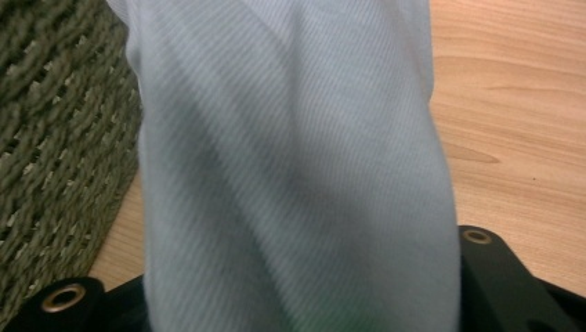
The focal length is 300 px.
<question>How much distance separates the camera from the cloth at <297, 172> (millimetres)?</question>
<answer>61 millimetres.</answer>
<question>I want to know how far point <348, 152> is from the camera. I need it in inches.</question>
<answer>2.5 inches.</answer>
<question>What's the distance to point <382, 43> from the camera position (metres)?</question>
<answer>0.070 metres.</answer>
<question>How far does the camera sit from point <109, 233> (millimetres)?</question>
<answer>159 millimetres.</answer>
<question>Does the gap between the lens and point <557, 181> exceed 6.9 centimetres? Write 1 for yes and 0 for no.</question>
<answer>1</answer>
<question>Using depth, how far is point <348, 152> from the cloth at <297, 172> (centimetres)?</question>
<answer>1.2 centimetres.</answer>
